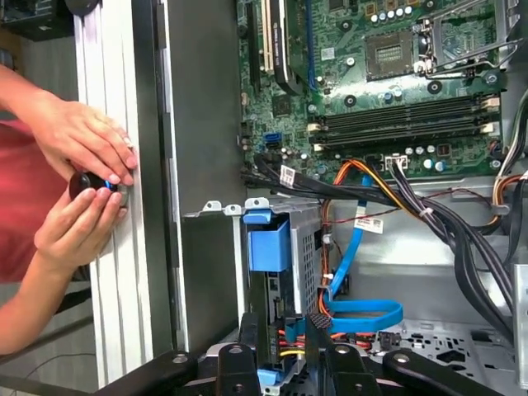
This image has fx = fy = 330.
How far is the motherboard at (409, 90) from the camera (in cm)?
31.3
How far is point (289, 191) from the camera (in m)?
0.290
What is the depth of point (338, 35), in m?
0.326
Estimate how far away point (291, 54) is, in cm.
28.3
